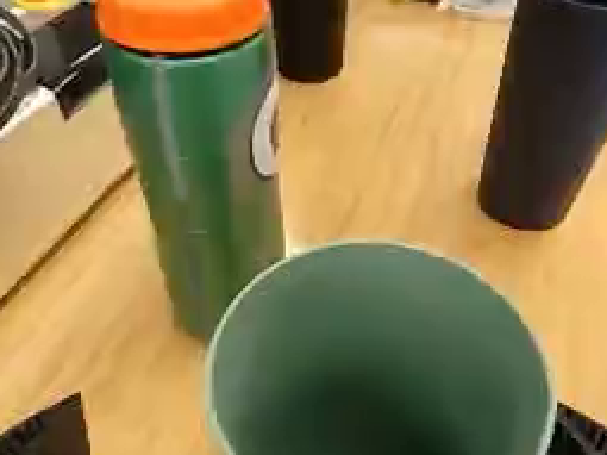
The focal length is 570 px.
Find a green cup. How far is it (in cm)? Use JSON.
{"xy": [377, 387], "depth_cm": 22.2}
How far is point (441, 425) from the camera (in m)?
0.211
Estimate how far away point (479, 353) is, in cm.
17.6
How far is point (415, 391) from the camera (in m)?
0.213
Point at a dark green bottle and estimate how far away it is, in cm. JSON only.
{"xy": [182, 8], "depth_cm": 20.6}
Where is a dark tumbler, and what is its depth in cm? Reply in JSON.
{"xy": [593, 13], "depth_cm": 29.4}
